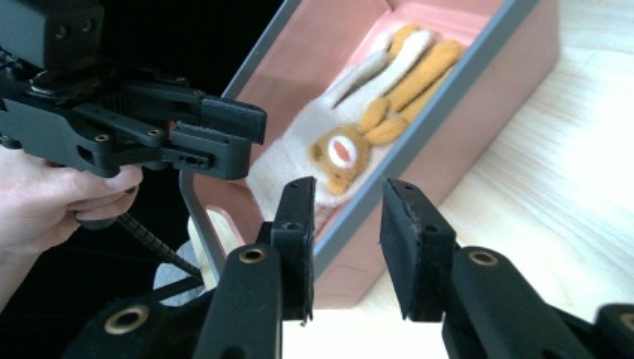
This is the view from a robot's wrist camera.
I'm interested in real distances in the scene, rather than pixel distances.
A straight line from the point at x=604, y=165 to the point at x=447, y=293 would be 6.5 inches long.
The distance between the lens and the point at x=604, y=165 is 6.8 inches.
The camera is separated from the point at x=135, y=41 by 29.6 inches.
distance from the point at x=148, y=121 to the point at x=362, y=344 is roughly 8.2 inches
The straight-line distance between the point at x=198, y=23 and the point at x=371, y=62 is 26.3 inches.
